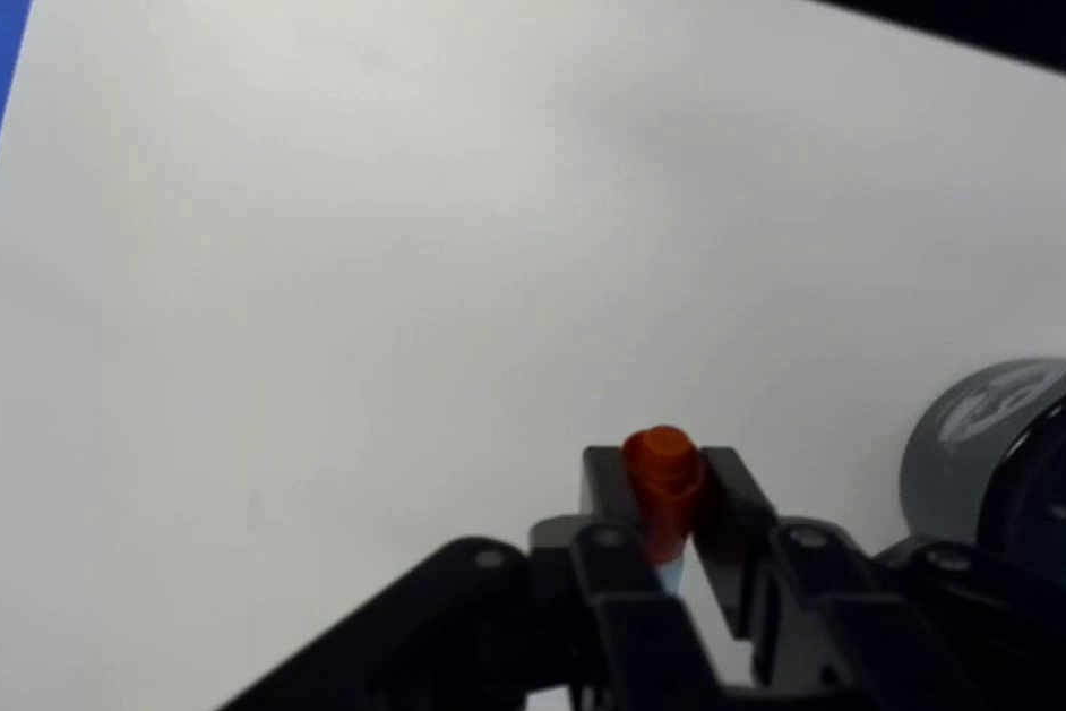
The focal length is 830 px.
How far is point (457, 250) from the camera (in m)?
0.332
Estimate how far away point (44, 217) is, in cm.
36.1
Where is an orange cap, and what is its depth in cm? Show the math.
Location: (659, 451)
Endpoints: (655, 427), (683, 547)
Apparent span = sqrt((683 - 655)^2 + (547 - 427)^2) = 123 px
Actual span: about 2.4 cm
Distance from the camera = focal length * actual span / apparent span = 830 * 2.4 / 123 = 16.2 cm
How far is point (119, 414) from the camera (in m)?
0.367
